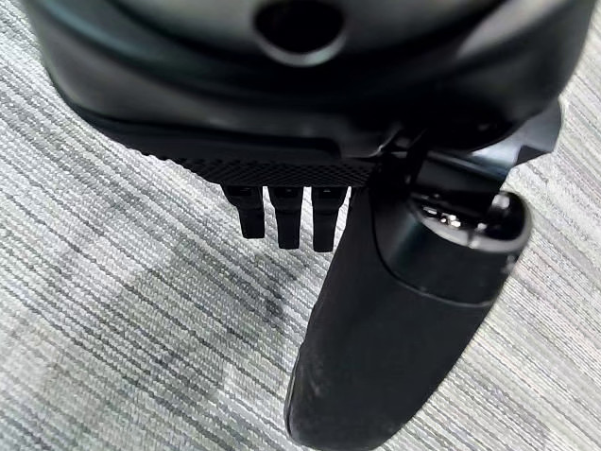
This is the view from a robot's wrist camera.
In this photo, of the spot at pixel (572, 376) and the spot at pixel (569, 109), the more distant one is the spot at pixel (569, 109).
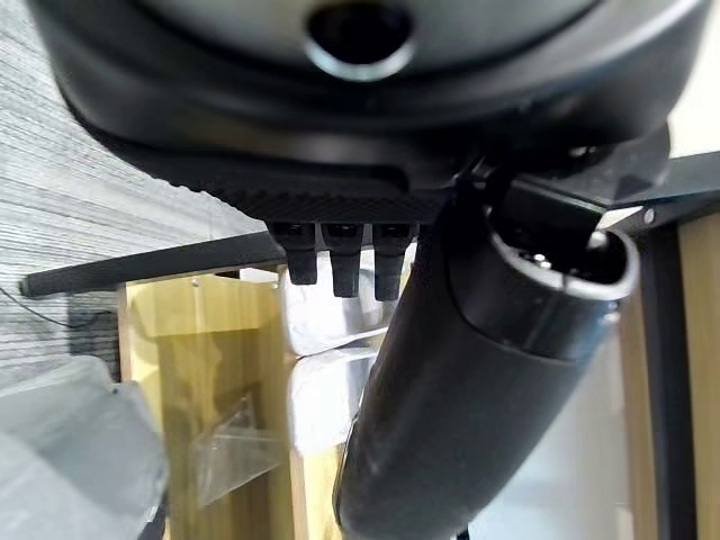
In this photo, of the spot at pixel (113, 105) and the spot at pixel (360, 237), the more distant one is the spot at pixel (360, 237).
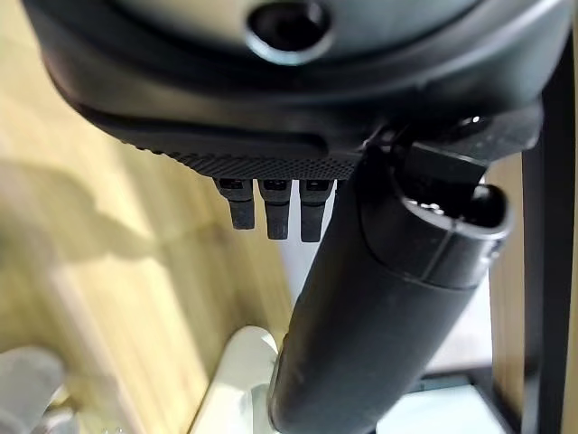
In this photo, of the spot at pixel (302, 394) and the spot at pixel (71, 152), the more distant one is the spot at pixel (71, 152).
